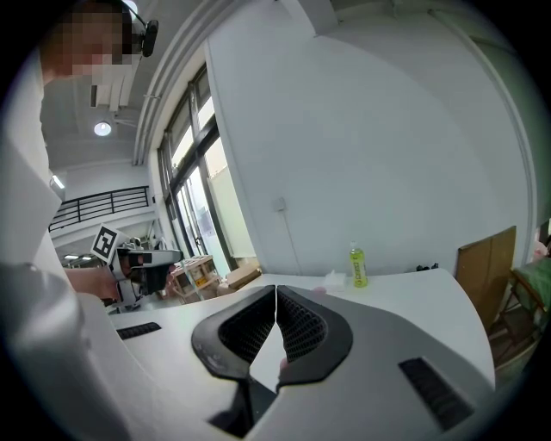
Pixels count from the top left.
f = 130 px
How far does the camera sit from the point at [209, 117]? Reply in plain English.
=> The camera is separated from the point at [209, 117] by 1.45 m.
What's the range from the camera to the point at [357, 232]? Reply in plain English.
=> The picture puts the point at [357, 232] at a depth of 0.65 m.
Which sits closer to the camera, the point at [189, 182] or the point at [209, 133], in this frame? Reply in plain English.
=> Between the point at [189, 182] and the point at [209, 133], the one closer to the camera is the point at [209, 133].
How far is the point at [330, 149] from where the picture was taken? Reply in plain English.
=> From the lens, the point at [330, 149] is about 0.64 m away.
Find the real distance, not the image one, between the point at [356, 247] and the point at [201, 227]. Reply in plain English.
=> distance from the point at [356, 247] to the point at [201, 227] is roughly 2.30 m
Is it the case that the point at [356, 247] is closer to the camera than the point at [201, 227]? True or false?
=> true
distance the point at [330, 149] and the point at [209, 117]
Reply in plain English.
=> The direct distance between the point at [330, 149] and the point at [209, 117] works out to 1.84 m.
